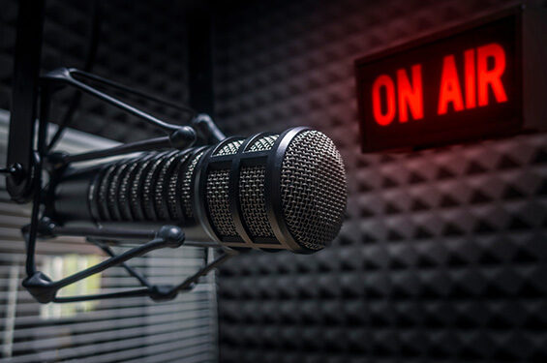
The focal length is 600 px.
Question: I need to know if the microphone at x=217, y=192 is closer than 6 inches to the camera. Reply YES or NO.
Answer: NO

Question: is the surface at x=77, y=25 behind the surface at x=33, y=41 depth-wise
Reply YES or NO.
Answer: YES

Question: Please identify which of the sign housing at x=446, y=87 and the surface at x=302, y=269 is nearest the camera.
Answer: sign housing at x=446, y=87

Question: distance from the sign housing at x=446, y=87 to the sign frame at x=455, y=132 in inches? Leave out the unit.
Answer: 2.3

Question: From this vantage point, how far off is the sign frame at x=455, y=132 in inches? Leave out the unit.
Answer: 28.4

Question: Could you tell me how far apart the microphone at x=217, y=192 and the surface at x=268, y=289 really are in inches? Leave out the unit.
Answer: 23.9

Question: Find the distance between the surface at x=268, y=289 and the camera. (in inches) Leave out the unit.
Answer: 36.4

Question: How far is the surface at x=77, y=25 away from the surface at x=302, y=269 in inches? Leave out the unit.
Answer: 18.2

